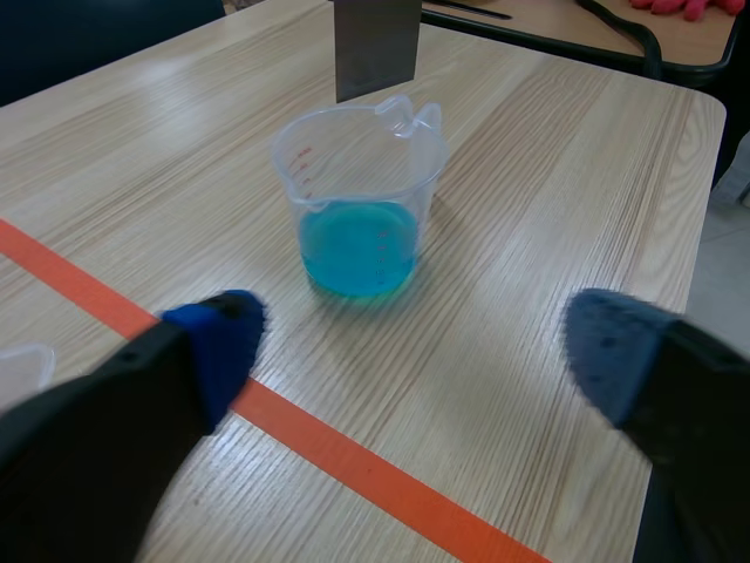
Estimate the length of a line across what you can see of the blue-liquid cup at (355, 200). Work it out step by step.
Actual size ≈ 7.7 cm
Opposite edges: (292, 212), (435, 186)
Size in pixels = √((435 - 292)² + (212 - 186)²) = 145 px
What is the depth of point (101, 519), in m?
0.07
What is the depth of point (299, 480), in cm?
21.4
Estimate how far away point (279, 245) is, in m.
0.31
